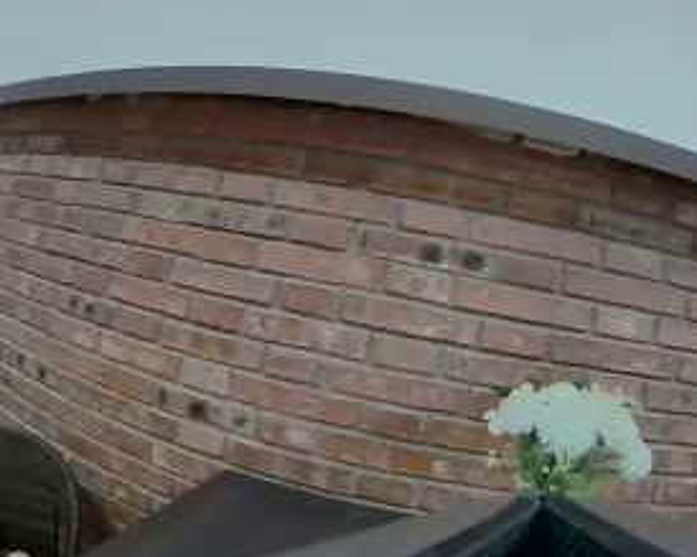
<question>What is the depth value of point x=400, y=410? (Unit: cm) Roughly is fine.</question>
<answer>62 centimetres.</answer>
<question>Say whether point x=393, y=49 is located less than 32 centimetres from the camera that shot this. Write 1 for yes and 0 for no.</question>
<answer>0</answer>
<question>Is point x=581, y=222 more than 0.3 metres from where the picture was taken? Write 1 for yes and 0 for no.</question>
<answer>1</answer>
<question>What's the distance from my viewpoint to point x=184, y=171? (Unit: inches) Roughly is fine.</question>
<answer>Somewhere near 32 inches.</answer>
